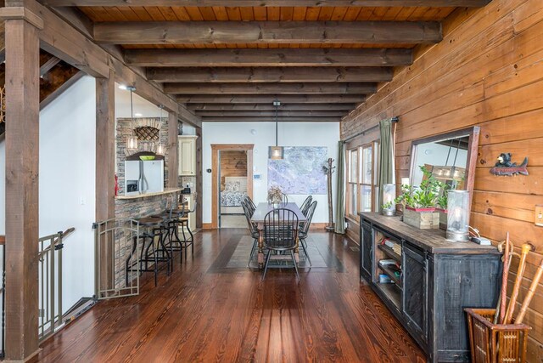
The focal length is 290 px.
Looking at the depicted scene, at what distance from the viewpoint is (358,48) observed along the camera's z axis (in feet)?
11.6

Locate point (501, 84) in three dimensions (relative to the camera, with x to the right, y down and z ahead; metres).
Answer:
(1.67, -0.70, 2.10)

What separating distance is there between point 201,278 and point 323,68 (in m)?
3.37

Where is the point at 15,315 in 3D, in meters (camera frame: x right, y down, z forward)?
(-1.85, 0.97, 2.09)

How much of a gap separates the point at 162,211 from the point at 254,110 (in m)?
2.80

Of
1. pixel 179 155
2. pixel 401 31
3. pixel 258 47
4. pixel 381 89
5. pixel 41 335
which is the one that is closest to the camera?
pixel 41 335

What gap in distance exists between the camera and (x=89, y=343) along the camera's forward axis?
2387 mm

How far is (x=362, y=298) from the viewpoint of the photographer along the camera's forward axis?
3.20 m

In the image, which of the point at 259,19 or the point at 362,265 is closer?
the point at 259,19

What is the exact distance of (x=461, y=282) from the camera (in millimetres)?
2012

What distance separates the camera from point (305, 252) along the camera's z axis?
4.51 m

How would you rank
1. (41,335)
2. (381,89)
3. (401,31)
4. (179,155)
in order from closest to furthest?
(41,335)
(401,31)
(381,89)
(179,155)

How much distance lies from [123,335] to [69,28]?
2.80 metres

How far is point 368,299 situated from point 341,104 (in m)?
4.04

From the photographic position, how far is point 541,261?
166 centimetres

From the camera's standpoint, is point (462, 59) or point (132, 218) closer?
point (462, 59)

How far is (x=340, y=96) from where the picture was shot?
17.6 feet

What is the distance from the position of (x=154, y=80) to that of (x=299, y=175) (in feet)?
13.6

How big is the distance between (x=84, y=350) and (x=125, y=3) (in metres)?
2.78

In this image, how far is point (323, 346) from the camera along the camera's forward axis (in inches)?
91.4

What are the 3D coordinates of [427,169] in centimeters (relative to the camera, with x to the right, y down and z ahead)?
(160, -12, 297)

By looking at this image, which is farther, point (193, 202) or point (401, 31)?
point (193, 202)

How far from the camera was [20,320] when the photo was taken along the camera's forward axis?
210 centimetres
